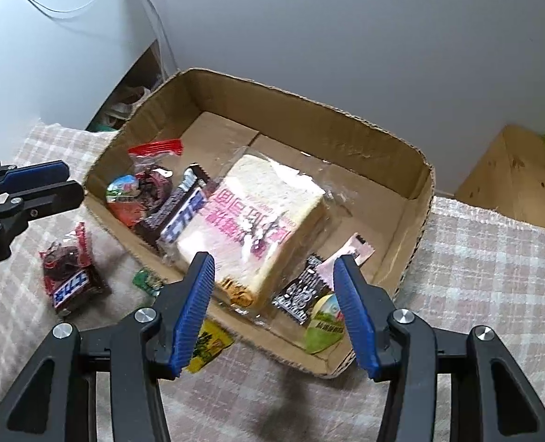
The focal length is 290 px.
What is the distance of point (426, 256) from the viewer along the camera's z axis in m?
0.220

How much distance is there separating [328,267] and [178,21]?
69.1 centimetres

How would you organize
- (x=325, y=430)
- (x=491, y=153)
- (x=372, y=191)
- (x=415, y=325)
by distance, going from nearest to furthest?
(x=415, y=325), (x=325, y=430), (x=372, y=191), (x=491, y=153)

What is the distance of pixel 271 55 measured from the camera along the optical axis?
0.608 m

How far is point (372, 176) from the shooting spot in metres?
0.239

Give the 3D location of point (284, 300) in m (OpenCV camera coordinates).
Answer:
(0.009, 0.059, 0.208)

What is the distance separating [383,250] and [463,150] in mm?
673

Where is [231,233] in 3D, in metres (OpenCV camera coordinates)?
(-0.030, 0.009, 0.208)

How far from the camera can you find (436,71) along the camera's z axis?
19.46 inches

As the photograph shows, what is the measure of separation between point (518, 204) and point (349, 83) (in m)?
0.489

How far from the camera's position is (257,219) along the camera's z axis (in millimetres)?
208

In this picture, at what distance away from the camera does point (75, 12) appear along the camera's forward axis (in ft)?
1.194

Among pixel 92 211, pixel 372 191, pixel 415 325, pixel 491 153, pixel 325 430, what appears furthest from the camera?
pixel 491 153

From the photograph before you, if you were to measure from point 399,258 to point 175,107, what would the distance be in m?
0.253

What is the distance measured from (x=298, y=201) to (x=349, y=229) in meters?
0.053

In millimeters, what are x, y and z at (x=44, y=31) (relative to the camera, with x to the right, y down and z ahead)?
(-431, -336, 321)

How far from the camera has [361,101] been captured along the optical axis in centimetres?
65.8

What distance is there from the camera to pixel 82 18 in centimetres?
38.9

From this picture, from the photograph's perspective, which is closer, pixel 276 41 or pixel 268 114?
pixel 268 114

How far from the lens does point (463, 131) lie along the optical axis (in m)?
0.614

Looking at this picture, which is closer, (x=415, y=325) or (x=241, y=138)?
(x=415, y=325)

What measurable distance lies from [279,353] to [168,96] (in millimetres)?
251

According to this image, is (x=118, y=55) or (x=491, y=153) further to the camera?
(x=491, y=153)
